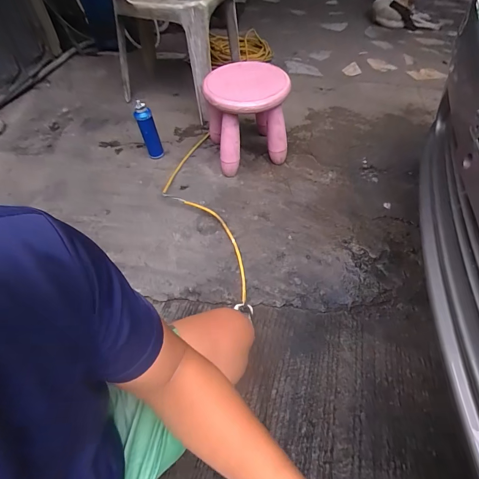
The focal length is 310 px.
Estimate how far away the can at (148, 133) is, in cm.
120.4
